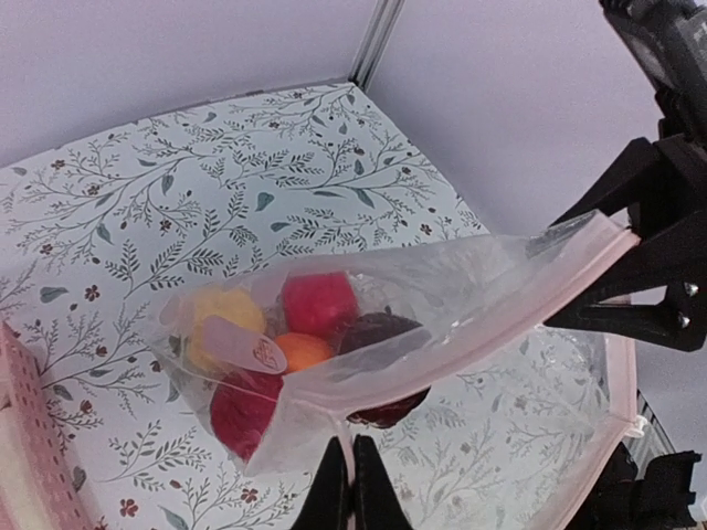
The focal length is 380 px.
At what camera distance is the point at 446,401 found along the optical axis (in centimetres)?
37.0

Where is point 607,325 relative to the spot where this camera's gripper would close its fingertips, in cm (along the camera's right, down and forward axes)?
(10.6, -2.5, 3.6)

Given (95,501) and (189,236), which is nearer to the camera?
(95,501)

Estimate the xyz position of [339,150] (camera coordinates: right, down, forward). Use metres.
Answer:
(-0.014, -0.154, 0.513)

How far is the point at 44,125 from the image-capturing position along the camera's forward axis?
349 millimetres

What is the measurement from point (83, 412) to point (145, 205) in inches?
8.94

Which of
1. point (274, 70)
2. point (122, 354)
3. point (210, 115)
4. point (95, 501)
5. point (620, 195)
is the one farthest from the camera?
point (274, 70)

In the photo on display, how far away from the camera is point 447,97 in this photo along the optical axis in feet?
1.830

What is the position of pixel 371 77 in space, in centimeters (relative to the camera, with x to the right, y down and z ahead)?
(4.1, -34.6, 65.8)

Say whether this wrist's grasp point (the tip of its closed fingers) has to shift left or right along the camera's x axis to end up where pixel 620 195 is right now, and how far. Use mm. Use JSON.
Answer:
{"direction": "right", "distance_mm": 113}

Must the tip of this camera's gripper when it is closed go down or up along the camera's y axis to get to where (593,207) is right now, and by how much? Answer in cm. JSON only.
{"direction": "up", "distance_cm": 7.4}

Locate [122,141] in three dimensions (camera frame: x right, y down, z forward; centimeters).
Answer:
(-29.2, -15.2, 40.7)

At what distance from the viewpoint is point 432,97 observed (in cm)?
58.1

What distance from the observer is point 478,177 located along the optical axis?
1.884 ft

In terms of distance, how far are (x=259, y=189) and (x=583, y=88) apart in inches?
17.13

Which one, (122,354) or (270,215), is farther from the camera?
(270,215)

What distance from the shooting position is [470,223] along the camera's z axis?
1.707 feet

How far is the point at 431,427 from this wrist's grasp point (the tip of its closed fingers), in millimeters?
288

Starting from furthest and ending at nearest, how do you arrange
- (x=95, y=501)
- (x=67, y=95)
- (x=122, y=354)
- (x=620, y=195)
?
1. (x=67, y=95)
2. (x=122, y=354)
3. (x=95, y=501)
4. (x=620, y=195)

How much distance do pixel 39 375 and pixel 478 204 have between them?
634mm

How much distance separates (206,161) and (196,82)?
14.6 cm

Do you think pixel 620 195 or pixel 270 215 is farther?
pixel 270 215

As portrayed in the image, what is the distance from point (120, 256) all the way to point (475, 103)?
523 mm

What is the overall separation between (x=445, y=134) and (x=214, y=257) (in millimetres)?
425

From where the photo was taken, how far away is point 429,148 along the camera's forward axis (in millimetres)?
630

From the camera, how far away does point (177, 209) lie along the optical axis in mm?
384

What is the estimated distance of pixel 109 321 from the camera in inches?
11.78
